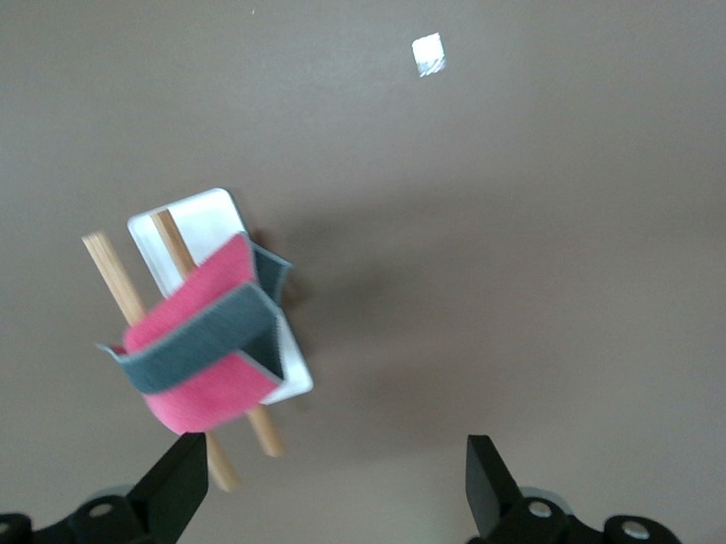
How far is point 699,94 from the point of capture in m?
0.430

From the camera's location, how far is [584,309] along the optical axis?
497mm

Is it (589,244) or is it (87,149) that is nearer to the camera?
(87,149)

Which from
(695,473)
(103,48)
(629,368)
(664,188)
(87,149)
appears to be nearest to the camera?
(103,48)

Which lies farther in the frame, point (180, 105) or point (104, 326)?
point (104, 326)

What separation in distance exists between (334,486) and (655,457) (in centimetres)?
42.0

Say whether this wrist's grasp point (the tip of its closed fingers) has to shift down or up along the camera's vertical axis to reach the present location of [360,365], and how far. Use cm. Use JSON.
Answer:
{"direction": "down", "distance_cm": 3.9}

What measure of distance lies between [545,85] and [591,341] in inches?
11.42

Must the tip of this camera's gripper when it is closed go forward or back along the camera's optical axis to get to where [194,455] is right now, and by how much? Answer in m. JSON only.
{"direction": "back", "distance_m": 0.025}

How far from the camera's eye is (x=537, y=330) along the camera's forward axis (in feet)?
1.646

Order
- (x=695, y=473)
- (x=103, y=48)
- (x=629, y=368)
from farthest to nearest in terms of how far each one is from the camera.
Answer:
(x=695, y=473)
(x=629, y=368)
(x=103, y=48)

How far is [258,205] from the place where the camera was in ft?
1.446

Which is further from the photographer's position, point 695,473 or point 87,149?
point 695,473

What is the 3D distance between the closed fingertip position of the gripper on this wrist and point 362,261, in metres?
0.311

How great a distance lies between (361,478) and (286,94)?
456mm

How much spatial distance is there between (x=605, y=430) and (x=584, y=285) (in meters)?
0.204

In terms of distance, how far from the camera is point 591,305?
0.496m

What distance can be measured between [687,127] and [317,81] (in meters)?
0.373

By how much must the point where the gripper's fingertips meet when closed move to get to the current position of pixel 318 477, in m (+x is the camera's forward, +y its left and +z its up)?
(0.387, 0.051, -0.191)

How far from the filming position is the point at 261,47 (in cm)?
39.6

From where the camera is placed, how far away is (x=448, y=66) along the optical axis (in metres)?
0.410

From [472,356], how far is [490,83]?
0.291 metres

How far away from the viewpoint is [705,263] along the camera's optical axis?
1.598 feet

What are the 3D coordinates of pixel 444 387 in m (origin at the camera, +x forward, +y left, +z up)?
(0.519, -0.092, -0.130)

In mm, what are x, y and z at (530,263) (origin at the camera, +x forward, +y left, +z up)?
(476, -178, 15)

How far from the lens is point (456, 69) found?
0.411m

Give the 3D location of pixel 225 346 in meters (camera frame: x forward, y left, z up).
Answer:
(0.349, 0.112, -0.055)
